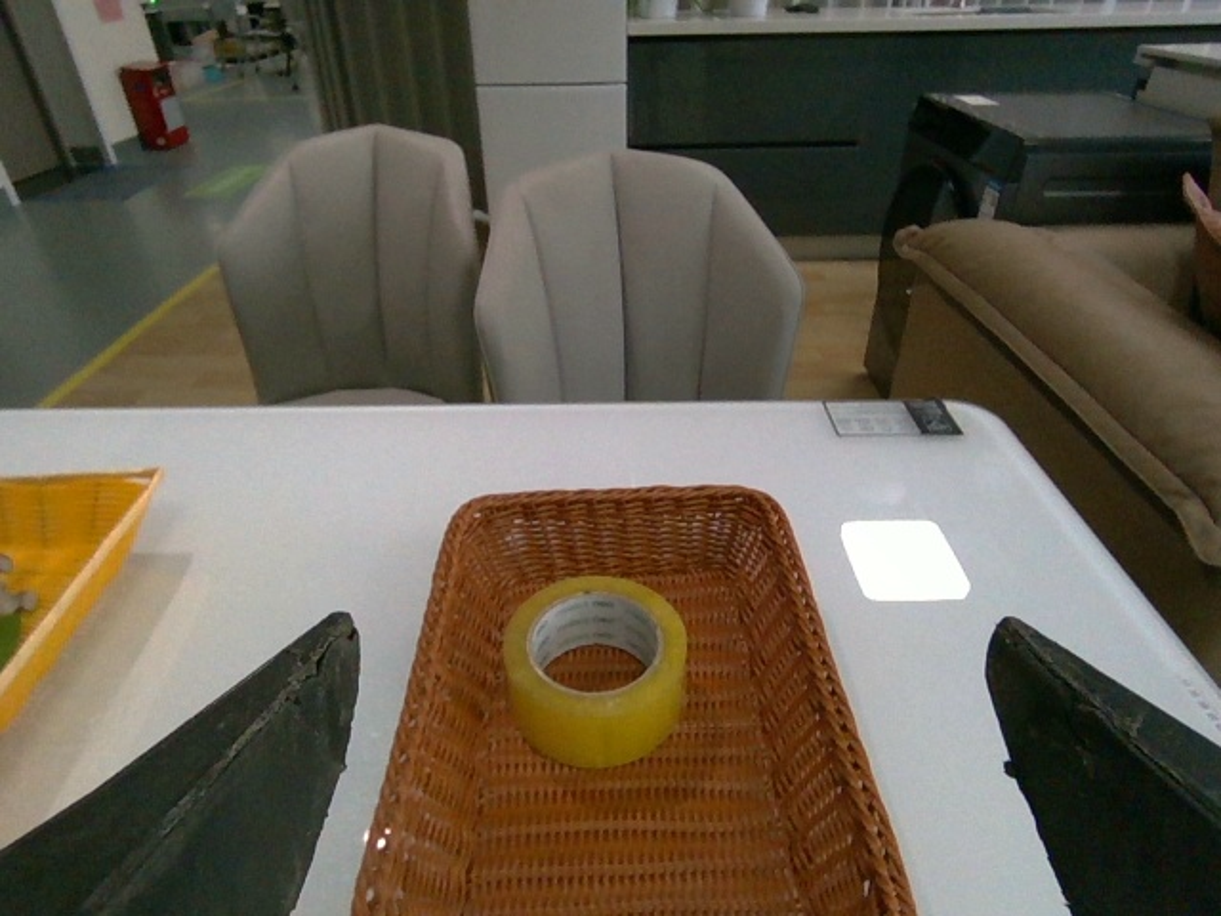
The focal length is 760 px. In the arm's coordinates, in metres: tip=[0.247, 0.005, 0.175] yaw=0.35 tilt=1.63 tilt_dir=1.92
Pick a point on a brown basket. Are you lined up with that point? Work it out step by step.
Brown basket: pixel (783, 766)
Where the gripper would land, going straight down: below the picture
Gap right in the picture ~ 0.082 m
Gap up in the picture ~ 0.233 m
Picture right, in the arm's axes = (cos(yaw), sin(yaw)) = (cos(0.35), sin(0.35)) = (0.939, 0.343)
Picture up, in the arm's axes = (-sin(yaw), cos(yaw)) = (-0.343, 0.939)
Move = gap right * picture right + gap up * picture up = 0.082 * (0.939, 0.343) + 0.233 * (-0.343, 0.939) = (-0.003, 0.247) m
New position = tip + move = (0.247, 0.005) + (-0.003, 0.247) = (0.244, 0.252) m
Length of the move = sqrt((-0.003)**2 + 0.247**2) = 0.247 m
Lined up (within 0.02 m)? 0.247 >= 0.02, so no
